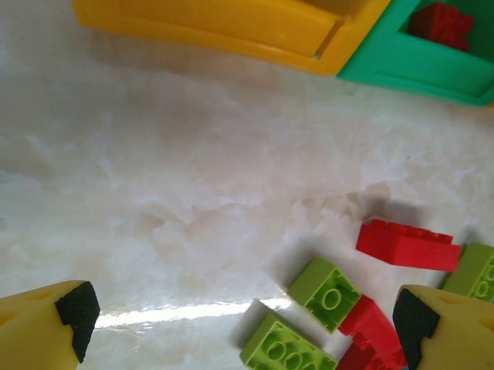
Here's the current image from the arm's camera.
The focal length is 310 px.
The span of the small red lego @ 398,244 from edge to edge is 0.027 m.
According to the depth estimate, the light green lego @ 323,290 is 0.181 m from the camera.
